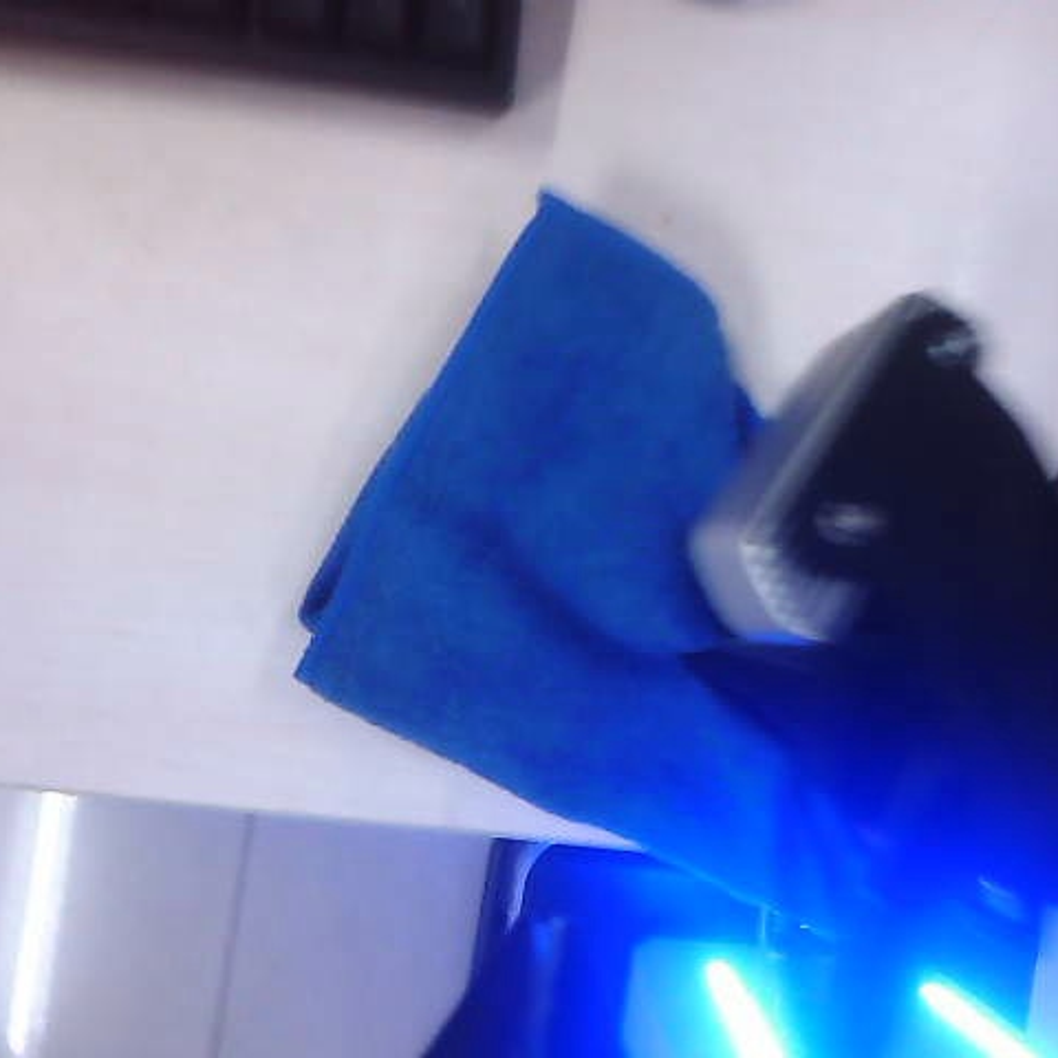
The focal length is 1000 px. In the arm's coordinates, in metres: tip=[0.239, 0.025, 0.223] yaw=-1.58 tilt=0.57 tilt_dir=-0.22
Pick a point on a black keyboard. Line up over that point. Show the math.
Black keyboard: pixel (450, 49)
Spot straight below the gripper: (517, 703)
Offset right in the image ≈ -0.024 m
Offset up in the image ≈ 0.170 m
Image right, in the arm's axes = (cos(yaw), sin(yaw)) = (cos(-1.58), sin(-1.58)) = (-0.009, -1.000)
Image up, in the arm's axes = (-sin(yaw), cos(yaw)) = (1.000, -0.009)
Move = offset right · image right + offset up · image up = -0.024 · (-0.009, -1.000) + 0.170 · (1.000, -0.009) = (0.170, 0.022) m
New position = tip + move = (0.239, 0.025) + (0.170, 0.022) = (0.409, 0.047) m
Length of the move = √(0.170² + 0.022²) = 0.171 m
Lined up to begin with (within 0.02 m)? 0.171 ≥ 0.02, so no
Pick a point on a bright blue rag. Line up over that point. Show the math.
Bright blue rag: pixel (503, 611)
Spot straight below the gripper: (517, 703)
Offset right in the image ≈ -0.004 m
Offset up in the image ≈ 0.025 m
Image right, in the arm's axes = (cos(yaw), sin(yaw)) = (cos(-1.58), sin(-1.58)) = (-0.009, -1.000)
Image up, in the arm's axes = (-sin(yaw), cos(yaw)) = (1.000, -0.009)
Move = offset right · image right + offset up · image up = -0.004 · (-0.009, -1.000) + 0.025 · (1.000, -0.009) = (0.025, 0.004) m
New position = tip + move = (0.239, 0.025) + (0.025, 0.004) = (0.264, 0.029) m
Length of the move = √(0.025² + 0.004²) = 0.025 m
Lined up to begin with (within 0.02 m)? 0.025 ≥ 0.02, so no
